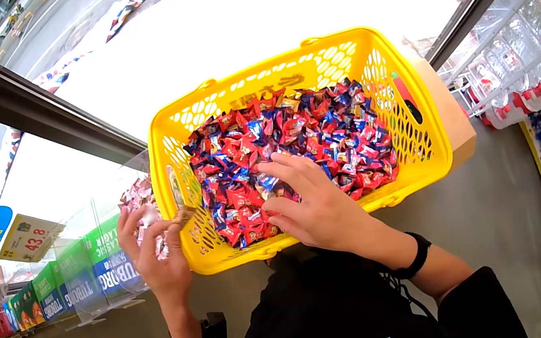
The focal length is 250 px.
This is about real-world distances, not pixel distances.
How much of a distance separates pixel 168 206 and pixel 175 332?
0.670ft

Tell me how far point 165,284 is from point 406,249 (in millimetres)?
330

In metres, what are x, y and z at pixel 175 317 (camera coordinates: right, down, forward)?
(-0.140, 0.207, 0.289)

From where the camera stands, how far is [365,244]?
289mm

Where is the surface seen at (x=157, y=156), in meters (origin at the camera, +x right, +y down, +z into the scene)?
(-0.201, -0.026, 0.409)

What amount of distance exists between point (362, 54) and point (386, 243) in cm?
36.4

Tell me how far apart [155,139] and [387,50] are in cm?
44.7

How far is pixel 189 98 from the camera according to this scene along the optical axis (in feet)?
1.385

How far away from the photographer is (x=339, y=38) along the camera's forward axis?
40.2 cm

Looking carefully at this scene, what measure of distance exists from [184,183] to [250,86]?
0.221 metres

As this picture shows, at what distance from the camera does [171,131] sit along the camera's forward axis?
461 mm

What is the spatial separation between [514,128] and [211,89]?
2794 millimetres

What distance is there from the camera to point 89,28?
3.438 meters

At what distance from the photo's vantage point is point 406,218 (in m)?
1.661

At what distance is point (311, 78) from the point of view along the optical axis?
49.5cm

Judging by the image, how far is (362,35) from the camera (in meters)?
0.393

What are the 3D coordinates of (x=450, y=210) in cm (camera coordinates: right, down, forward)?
(121.3, 25.0, 133.5)

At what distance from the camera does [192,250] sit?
372mm
